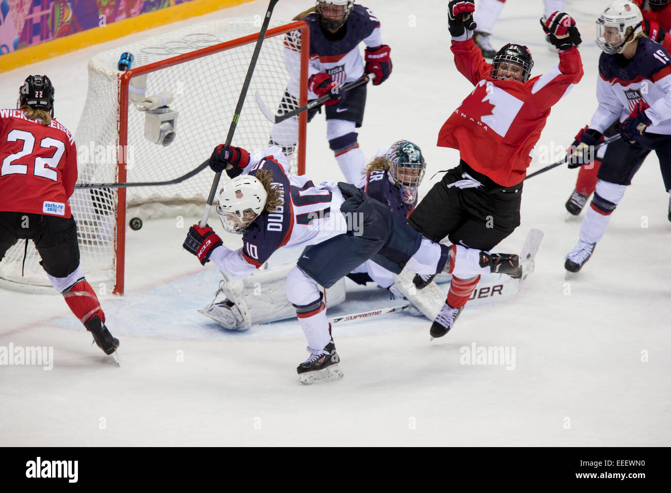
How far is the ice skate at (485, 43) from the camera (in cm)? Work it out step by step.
Endpoints: (479, 32), (490, 59)
Real size ~ 23.3 cm
Size in pixels = sqrt((490 - 479)**2 + (59 - 32)**2) = 29 px
Focal length ~ 1690 px
Depth = focal length * real size / size in pixels = 1690 * 23.3 / 29 = 1357.8 cm
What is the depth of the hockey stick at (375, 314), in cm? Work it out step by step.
Endpoints: (331, 320), (410, 306)
Real size ~ 36.3 cm
Size in pixels = sqrt((410 - 331)**2 + (320 - 306)**2) = 80 px
Depth = focal length * real size / size in pixels = 1690 * 36.3 / 80 = 766.8 cm
